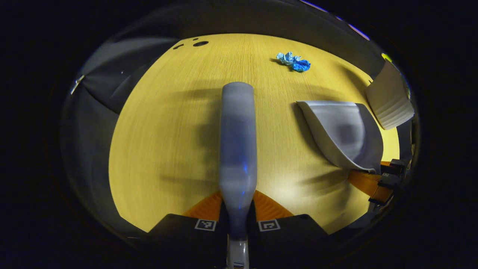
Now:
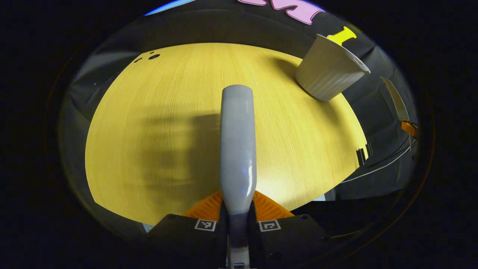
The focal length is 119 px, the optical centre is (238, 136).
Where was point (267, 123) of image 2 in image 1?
hidden
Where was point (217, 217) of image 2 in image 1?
on the gripper
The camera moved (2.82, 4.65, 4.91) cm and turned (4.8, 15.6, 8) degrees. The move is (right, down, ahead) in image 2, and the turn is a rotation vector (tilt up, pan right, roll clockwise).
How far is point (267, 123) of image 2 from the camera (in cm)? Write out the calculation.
Same point in image 1: hidden, so can't triangulate
Depth by eye ≈ 23.8 cm
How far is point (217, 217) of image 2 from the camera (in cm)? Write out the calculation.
Same point in image 1: it moves with the camera, so can't triangulate
Depth by eye ≈ 7.3 cm
